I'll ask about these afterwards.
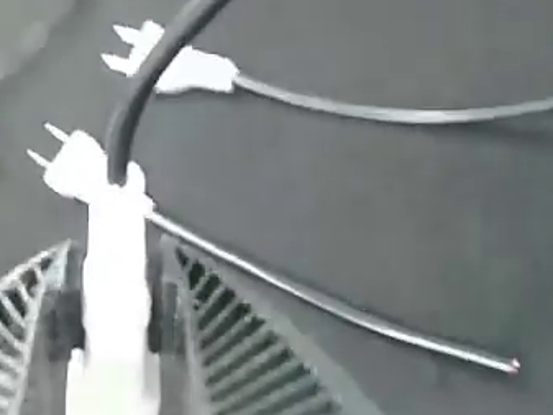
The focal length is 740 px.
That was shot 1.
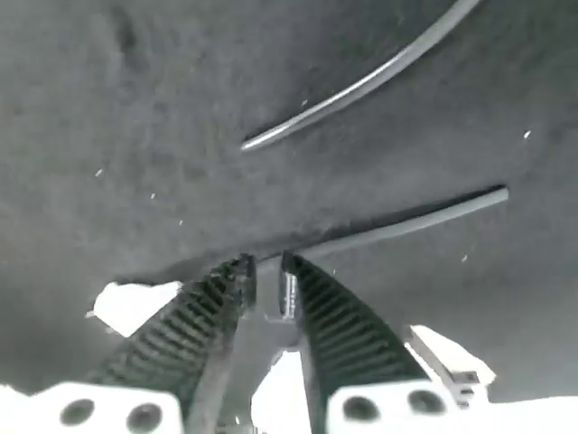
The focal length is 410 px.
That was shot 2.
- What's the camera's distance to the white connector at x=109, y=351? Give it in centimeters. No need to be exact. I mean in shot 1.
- 12 cm.
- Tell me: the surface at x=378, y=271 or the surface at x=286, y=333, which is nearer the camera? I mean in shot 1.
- The surface at x=286, y=333.
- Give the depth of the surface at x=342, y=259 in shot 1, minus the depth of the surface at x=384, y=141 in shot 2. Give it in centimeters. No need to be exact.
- 12 cm.
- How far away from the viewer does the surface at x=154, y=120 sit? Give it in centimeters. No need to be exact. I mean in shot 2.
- 13 cm.
